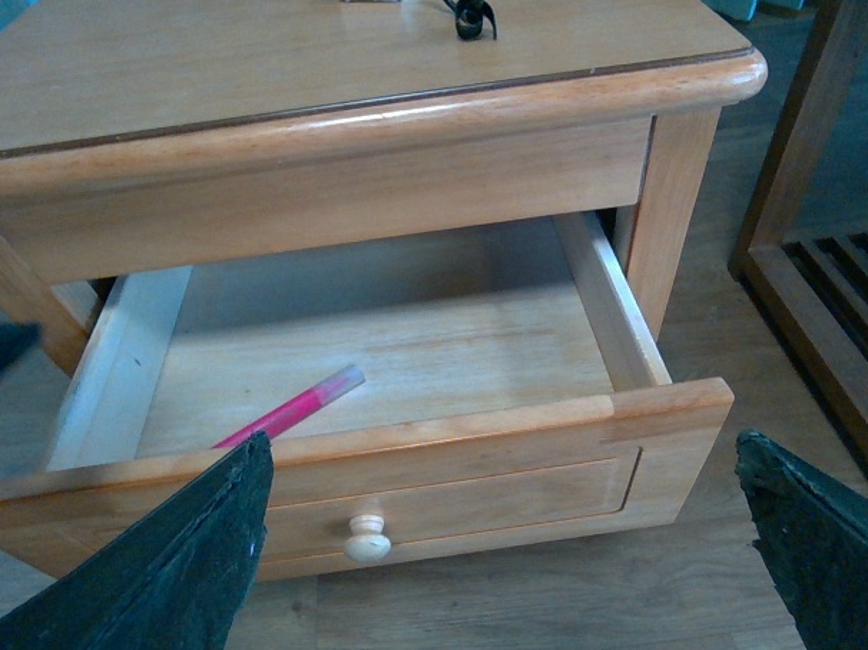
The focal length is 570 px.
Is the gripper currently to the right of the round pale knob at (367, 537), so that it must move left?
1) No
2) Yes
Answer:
2)
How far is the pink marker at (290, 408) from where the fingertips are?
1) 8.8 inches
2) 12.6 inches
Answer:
2)
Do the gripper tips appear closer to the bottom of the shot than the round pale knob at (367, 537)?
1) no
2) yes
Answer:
1)
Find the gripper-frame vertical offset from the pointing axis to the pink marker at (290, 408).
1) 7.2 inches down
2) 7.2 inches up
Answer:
1)
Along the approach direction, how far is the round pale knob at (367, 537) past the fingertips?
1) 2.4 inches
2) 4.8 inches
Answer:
2)
